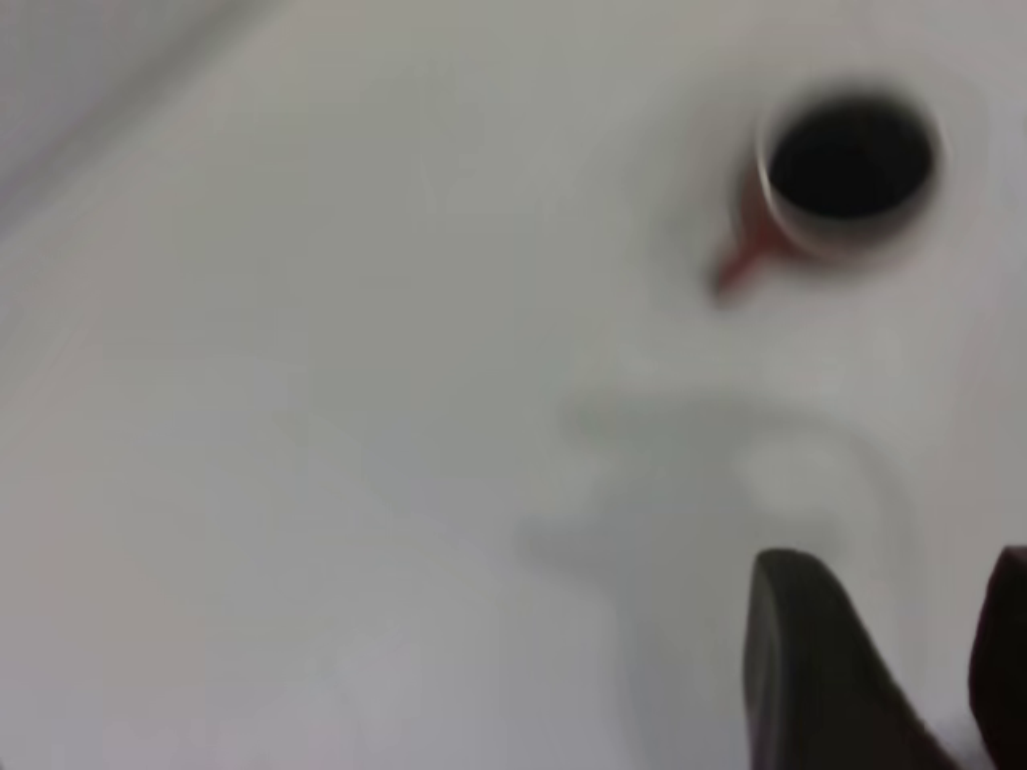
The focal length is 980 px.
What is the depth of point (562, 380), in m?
0.549
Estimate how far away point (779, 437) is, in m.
0.523
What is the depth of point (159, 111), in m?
0.603
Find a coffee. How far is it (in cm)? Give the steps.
Location: (854, 159)
Opposite edges: (852, 97), (852, 218)
Size in the image = 218 - 97 = 121 px
True size ≈ 5.5 cm
Distance from the camera = focal length × true size / size in the image = 980 × 5.5 / 121 = 44.5 cm
